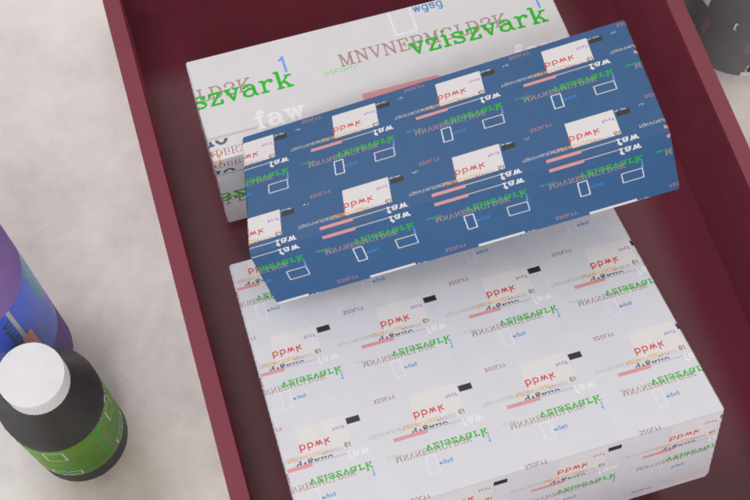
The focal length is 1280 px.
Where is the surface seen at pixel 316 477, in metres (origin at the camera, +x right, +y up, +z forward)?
(-0.026, -0.101, 0.567)

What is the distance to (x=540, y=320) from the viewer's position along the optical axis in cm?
61.2

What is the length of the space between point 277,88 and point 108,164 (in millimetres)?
124

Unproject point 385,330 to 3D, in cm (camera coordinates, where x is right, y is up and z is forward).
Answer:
(0.5, -3.8, 61.5)

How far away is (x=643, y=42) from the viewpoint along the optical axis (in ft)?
2.43

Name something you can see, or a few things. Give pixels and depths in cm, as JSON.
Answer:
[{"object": "box", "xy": [486, 376], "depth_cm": 59.4}]

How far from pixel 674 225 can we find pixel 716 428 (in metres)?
0.17

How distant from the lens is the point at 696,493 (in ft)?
2.18

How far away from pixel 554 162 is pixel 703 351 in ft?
0.57

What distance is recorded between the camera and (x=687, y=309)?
27.64 inches

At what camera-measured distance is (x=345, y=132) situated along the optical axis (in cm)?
63.7

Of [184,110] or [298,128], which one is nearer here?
[298,128]

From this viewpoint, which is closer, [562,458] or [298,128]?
[562,458]

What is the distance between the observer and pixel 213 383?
0.61 m

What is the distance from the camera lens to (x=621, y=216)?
2.370 feet

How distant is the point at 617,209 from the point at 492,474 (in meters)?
0.22

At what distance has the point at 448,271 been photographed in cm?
63.5
